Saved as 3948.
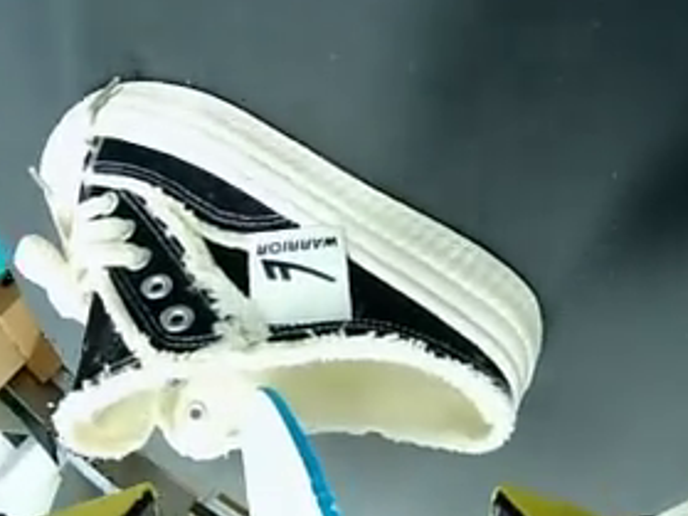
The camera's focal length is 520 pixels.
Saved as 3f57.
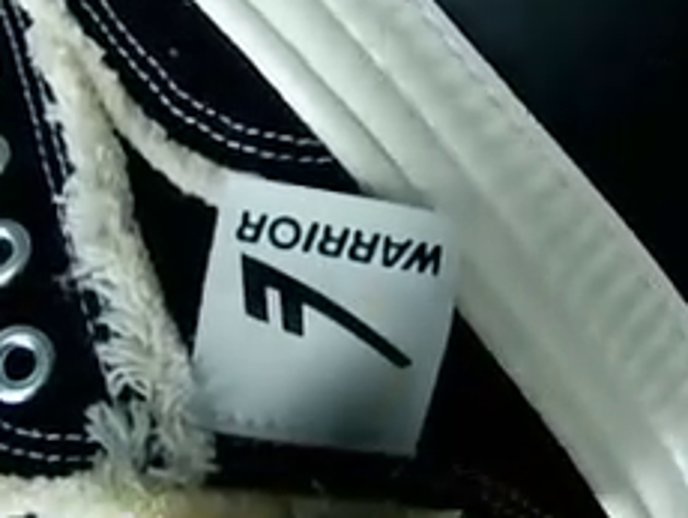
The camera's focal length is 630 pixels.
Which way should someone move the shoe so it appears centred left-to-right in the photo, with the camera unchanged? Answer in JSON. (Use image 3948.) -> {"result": "right"}
